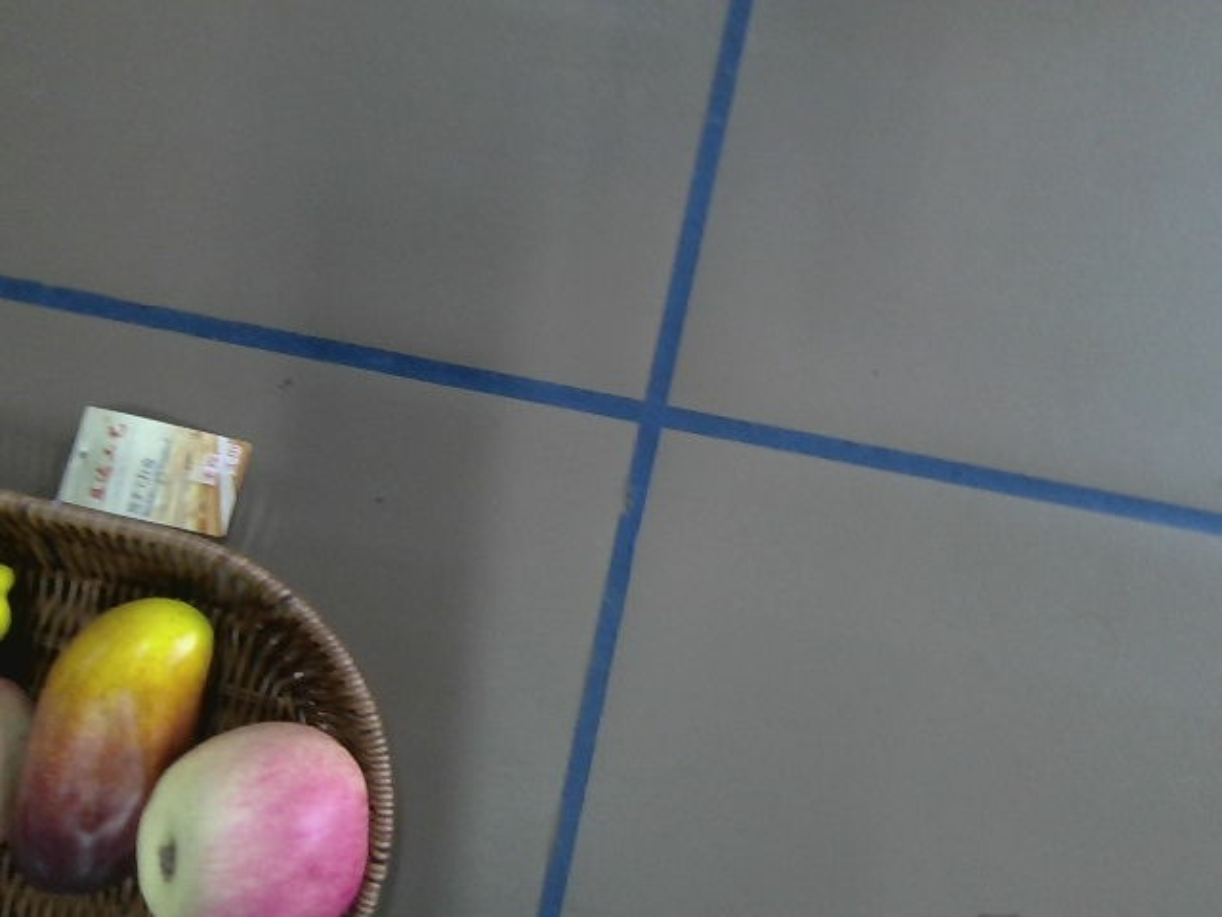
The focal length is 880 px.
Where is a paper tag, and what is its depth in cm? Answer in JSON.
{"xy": [134, 467], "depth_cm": 37.4}
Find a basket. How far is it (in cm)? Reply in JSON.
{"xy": [83, 562], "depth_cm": 36.4}
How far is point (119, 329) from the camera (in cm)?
38.1
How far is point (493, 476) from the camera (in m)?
0.388
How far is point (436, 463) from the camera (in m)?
0.387
